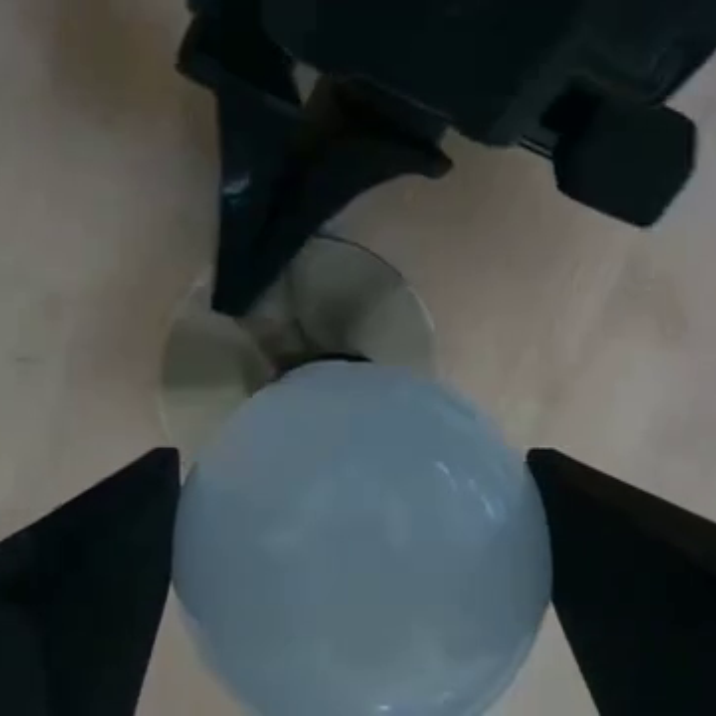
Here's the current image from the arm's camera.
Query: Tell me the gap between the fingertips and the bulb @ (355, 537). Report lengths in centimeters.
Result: approx. 2.0 cm
